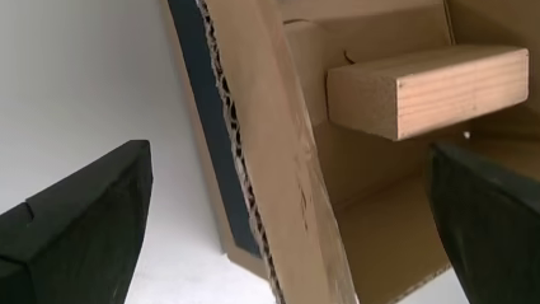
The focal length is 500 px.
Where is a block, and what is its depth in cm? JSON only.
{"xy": [400, 97], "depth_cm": 27.3}
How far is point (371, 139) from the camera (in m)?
0.34
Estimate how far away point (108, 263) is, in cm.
8.2
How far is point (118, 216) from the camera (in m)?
0.09
